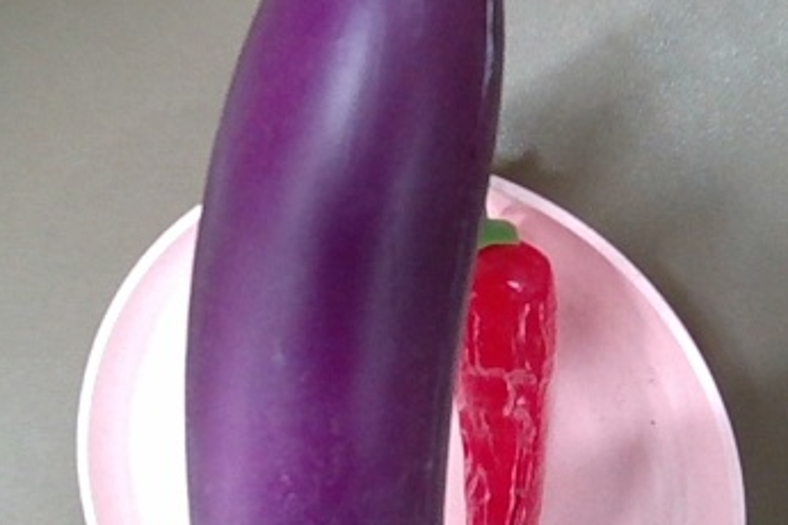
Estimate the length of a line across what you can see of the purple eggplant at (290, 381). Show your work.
Actual size ≈ 3.6 cm
Endpoints: (188, 369), (452, 400)
Size in the image = √((452 - 188)² + (400 - 369)²) = 266 px
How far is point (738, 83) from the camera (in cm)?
21.9
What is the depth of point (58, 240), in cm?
29.3
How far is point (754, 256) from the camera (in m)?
0.23
